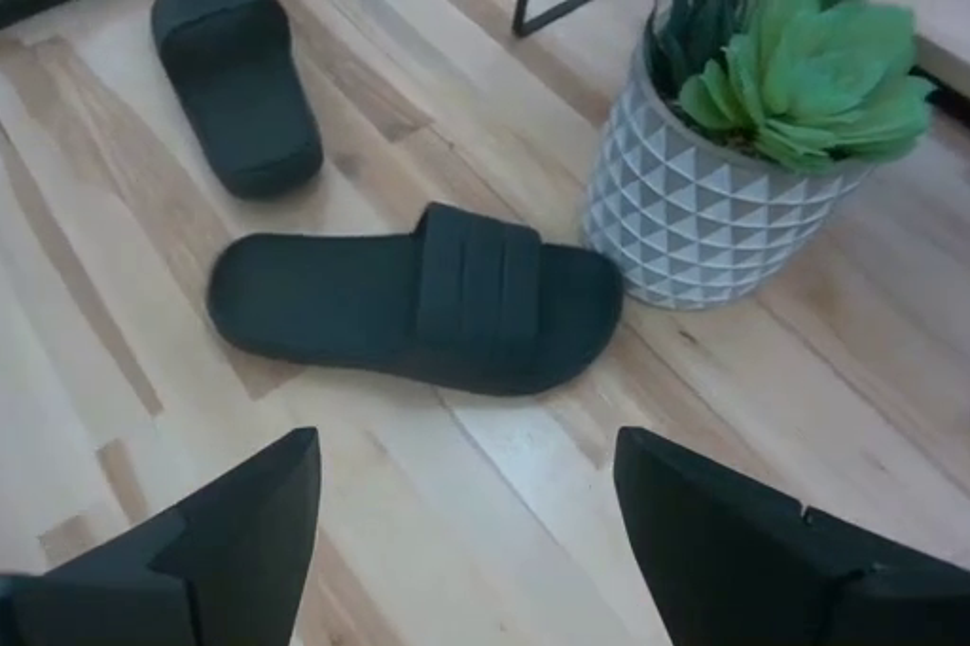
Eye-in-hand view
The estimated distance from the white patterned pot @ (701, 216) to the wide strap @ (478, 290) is 11.7 centimetres.
